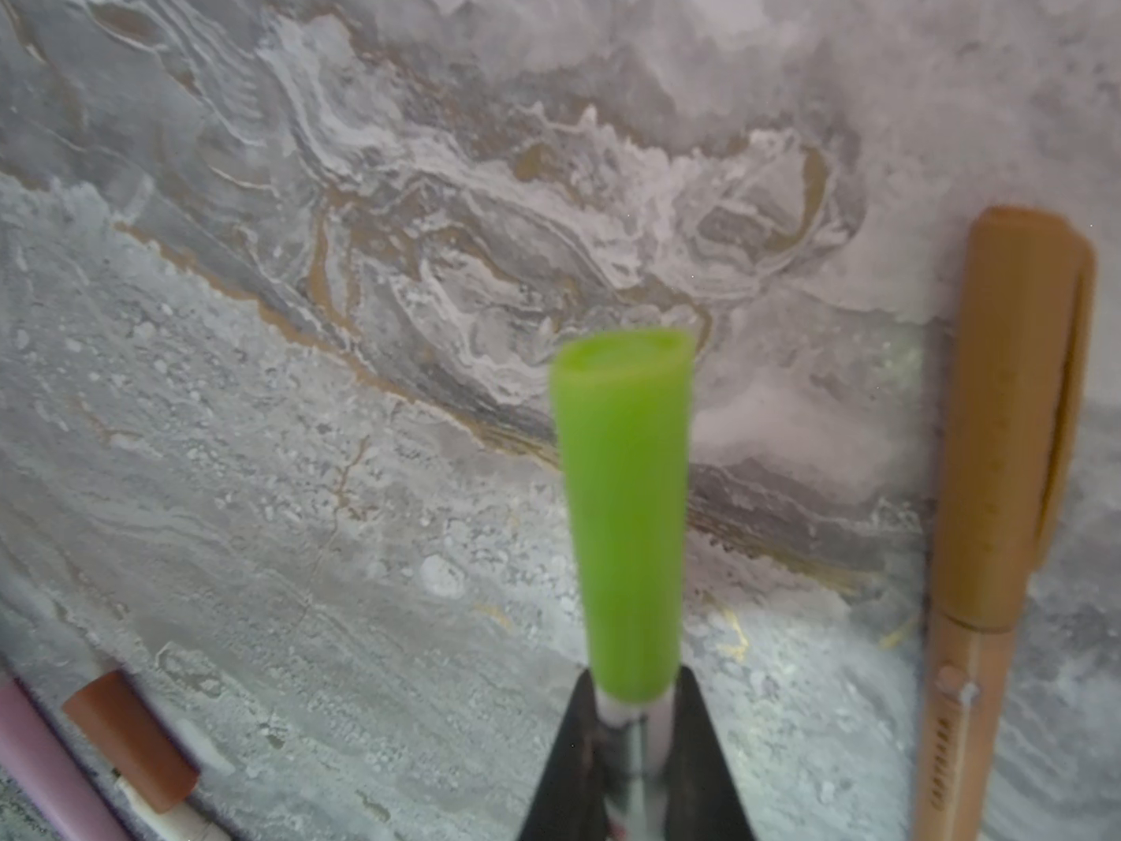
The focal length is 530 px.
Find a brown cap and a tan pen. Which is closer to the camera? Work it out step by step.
Brown cap: at (109, 712), depth ≈ 15.1 cm
Tan pen: at (1029, 271), depth ≈ 6.8 cm
Comparison: 6.8 < 15.1
Closer to the camera: tan pen
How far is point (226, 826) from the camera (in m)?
0.170
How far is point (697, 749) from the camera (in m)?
0.074
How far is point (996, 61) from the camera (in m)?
0.072
